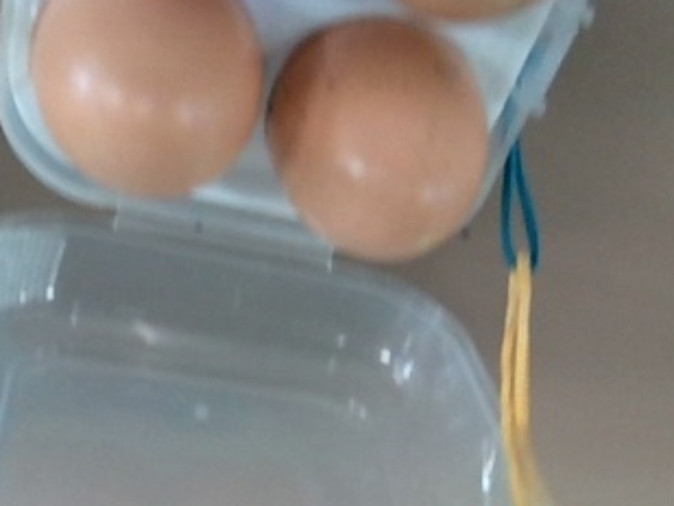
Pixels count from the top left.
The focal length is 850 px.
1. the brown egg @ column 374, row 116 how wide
Around 3.9 cm, I'd say.
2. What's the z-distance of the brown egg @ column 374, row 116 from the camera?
14.9 cm.
